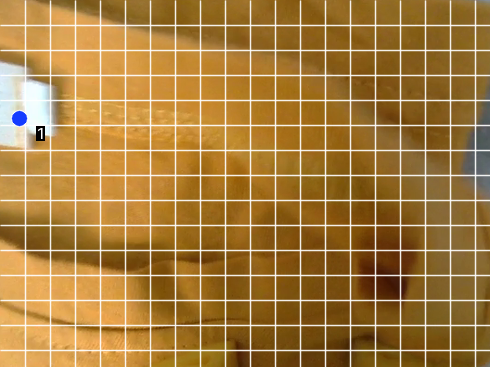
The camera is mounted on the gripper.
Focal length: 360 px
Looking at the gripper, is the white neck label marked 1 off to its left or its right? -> Left.
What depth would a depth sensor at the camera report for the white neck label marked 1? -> About 3.4 inches.
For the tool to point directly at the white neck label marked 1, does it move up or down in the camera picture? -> Up.
